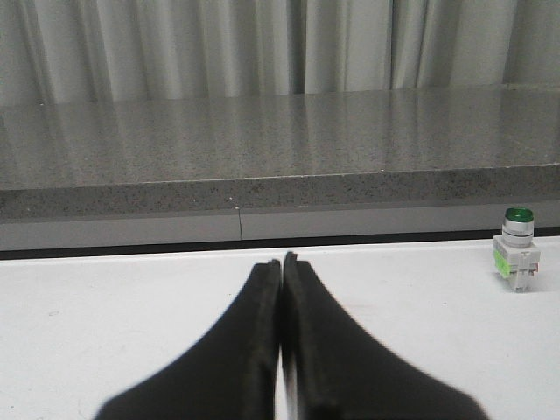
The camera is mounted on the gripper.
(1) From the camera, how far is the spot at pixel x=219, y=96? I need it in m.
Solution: 1.109 m
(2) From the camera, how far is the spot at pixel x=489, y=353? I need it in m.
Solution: 0.360 m
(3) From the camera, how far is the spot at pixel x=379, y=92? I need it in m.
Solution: 1.023 m
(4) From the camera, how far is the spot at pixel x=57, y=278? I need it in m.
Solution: 0.513 m
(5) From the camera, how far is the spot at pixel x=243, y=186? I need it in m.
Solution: 0.515 m
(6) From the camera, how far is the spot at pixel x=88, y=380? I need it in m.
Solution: 0.359 m
